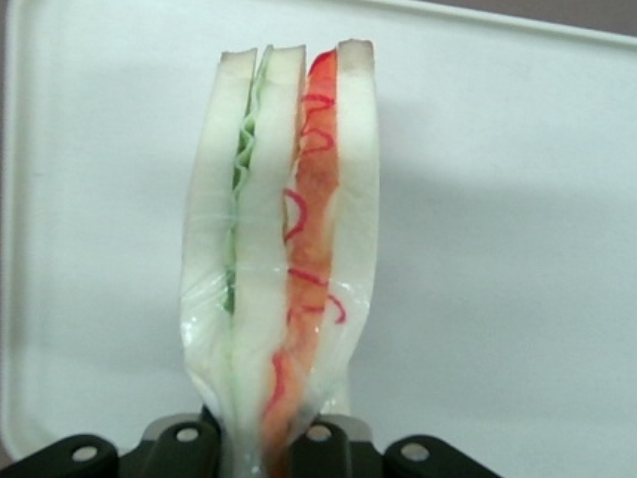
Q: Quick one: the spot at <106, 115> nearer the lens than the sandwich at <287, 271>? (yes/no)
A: No
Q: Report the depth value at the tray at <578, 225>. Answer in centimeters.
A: Roughly 28.8 cm from the viewpoint.
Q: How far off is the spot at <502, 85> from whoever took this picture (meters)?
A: Somewhere near 0.267 m.
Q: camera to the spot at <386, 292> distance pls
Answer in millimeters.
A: 296 mm or so.
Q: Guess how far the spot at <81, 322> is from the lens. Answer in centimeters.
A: 29.6 cm from the camera.
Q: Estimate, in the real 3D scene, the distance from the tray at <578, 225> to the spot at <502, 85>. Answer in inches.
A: Roughly 3.2 in.
